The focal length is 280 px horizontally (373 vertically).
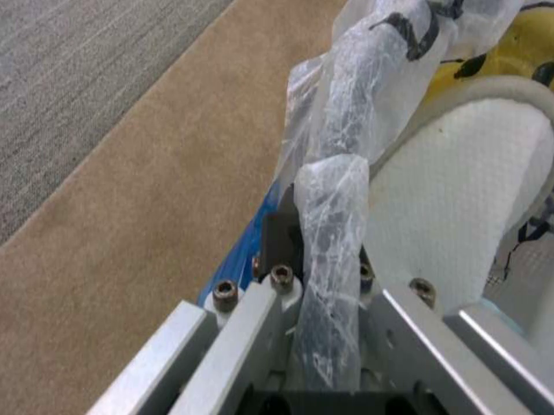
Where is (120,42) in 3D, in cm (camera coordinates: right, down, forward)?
(-34.6, -27.5, 62.3)

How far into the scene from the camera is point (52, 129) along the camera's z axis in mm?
499

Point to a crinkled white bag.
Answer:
(347,115)

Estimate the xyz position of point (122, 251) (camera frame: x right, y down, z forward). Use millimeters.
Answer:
(-235, 50, 430)

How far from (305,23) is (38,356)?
0.785 meters

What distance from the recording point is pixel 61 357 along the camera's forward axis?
1.184ft

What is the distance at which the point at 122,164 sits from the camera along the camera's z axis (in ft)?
1.616

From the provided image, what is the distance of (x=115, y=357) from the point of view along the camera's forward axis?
0.373 metres

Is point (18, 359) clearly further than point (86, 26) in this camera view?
No

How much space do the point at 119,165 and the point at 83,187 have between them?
0.195 feet

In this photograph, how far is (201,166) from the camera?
0.522 meters

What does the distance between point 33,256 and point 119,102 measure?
10.14 inches

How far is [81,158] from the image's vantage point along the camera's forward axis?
486mm

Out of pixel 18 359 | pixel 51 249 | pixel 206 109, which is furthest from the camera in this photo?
pixel 206 109

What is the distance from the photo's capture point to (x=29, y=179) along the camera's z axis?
1.493 feet

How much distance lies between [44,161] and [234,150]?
0.320m

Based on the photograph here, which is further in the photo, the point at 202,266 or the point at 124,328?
the point at 202,266

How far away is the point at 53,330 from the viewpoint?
0.371m
